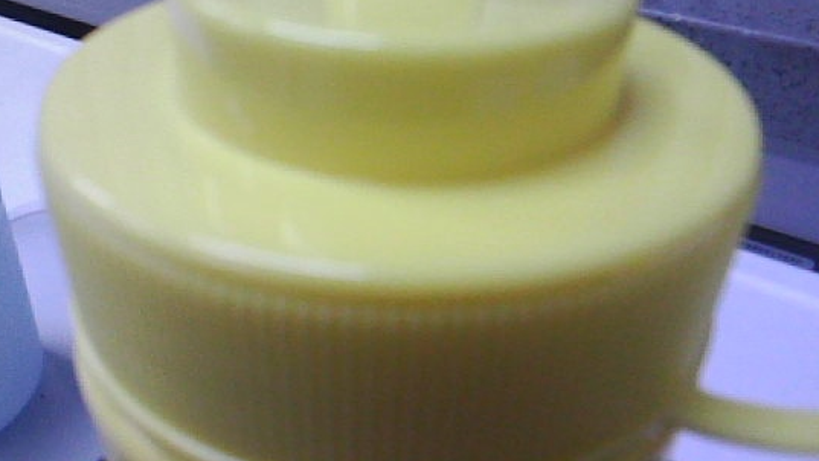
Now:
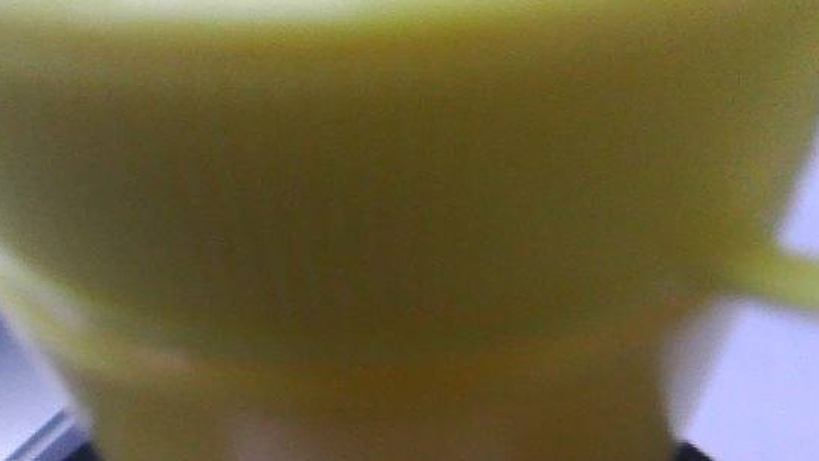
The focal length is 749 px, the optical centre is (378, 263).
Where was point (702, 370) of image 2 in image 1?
out of view
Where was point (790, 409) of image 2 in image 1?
out of view
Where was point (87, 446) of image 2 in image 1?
on the gripper
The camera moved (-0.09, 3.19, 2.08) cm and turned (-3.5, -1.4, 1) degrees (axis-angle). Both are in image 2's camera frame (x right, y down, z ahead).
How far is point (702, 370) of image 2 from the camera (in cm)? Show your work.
Match in image 1: out of view, so can't triangulate
Depth ≈ 21.2 cm
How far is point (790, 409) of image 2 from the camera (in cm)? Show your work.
Match in image 1: out of view, so can't triangulate
Depth ≈ 20.4 cm
